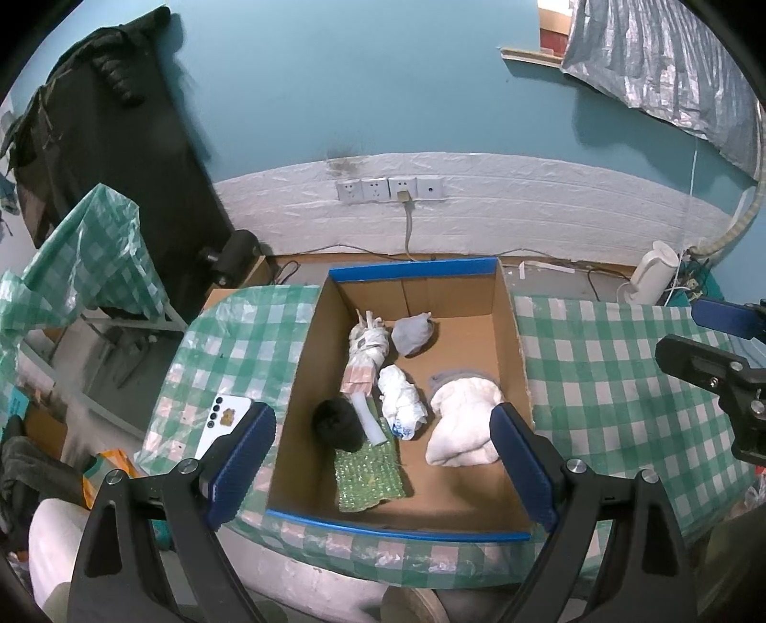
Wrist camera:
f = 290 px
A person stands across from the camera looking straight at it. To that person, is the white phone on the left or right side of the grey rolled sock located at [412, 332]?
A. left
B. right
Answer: B
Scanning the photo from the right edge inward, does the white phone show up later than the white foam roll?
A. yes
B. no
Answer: A
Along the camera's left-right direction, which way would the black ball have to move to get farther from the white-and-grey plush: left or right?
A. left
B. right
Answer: A
